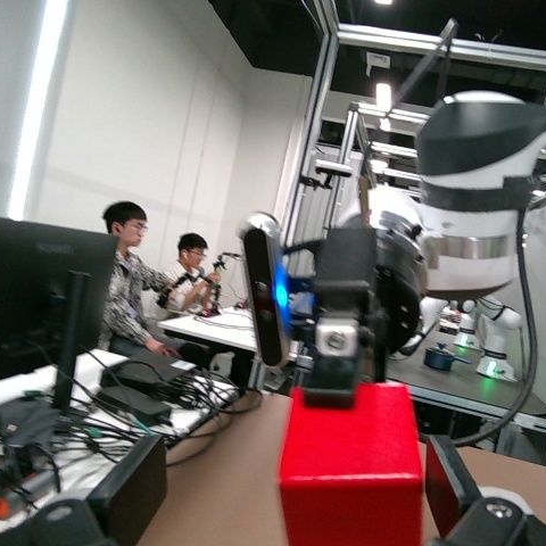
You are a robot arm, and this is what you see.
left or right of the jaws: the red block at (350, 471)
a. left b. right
b
